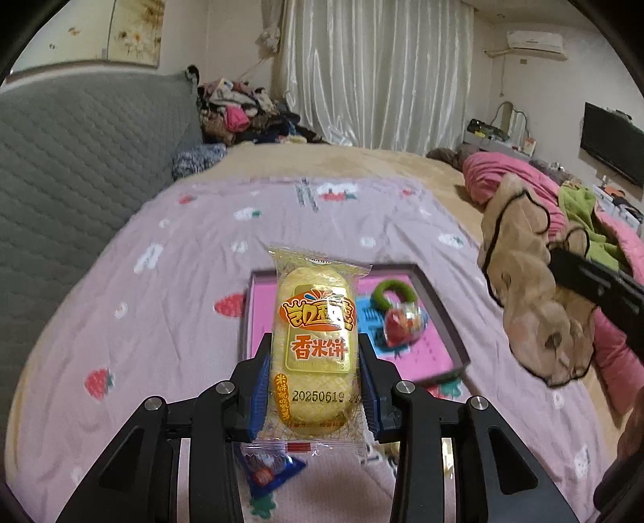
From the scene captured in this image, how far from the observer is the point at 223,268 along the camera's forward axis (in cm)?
45.0

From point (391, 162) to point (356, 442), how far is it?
1.344 meters

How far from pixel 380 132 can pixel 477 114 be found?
1.481 metres

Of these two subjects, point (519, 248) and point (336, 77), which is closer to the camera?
point (519, 248)

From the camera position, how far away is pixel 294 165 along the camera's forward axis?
3.348 ft

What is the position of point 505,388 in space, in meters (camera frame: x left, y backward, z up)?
(-0.282, -0.267, -0.169)

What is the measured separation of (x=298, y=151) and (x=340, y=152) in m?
0.237

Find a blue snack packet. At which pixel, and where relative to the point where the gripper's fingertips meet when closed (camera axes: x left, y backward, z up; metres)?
(270, 471), offset (0.048, -0.060, -0.163)

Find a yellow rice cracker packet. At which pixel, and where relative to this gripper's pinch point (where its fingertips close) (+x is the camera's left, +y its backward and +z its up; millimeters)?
(314, 342), offset (1, 28, 7)

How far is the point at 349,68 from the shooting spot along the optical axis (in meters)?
1.768

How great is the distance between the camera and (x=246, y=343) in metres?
0.315

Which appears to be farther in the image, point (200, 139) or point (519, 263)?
point (200, 139)

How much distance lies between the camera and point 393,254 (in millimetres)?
502

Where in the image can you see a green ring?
(393, 292)

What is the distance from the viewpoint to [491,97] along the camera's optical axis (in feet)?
6.574

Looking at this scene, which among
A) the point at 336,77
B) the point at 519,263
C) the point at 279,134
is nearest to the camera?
the point at 519,263

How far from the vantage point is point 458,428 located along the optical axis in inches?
2.41

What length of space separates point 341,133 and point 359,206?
74.90 inches

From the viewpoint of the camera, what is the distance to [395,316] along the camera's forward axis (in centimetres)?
33.1

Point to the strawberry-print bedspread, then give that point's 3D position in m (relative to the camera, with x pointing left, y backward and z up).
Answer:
(161, 302), at (0.274, -0.372, -0.046)

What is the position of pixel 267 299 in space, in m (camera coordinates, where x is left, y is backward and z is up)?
(0.084, -0.404, -0.039)

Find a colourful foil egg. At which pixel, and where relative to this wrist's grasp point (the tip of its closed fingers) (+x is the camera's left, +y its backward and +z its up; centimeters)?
(403,328), offset (-11.7, -19.2, -3.8)
